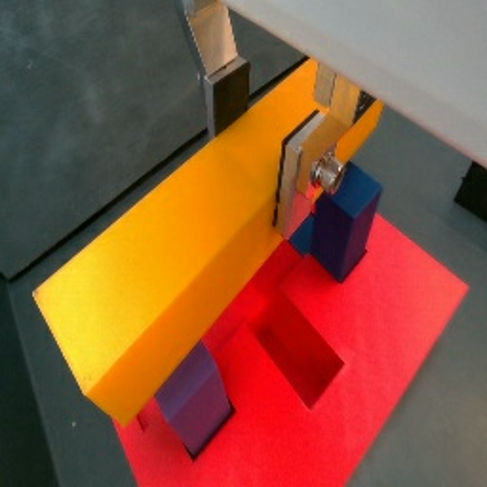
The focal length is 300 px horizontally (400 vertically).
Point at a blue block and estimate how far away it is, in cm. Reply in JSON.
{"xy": [343, 221], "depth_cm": 18.8}
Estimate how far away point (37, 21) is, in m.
0.326
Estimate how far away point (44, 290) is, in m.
0.102
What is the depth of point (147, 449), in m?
0.181
